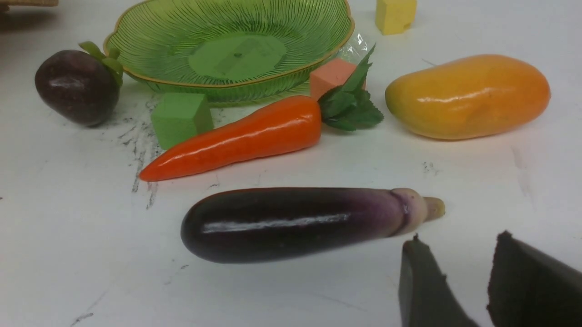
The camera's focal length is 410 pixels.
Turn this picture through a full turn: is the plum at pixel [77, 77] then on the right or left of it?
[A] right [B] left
[B]
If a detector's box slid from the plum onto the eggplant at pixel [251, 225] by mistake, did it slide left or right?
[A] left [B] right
[B]
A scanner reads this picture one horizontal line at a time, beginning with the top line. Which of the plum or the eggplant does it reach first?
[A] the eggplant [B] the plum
[B]
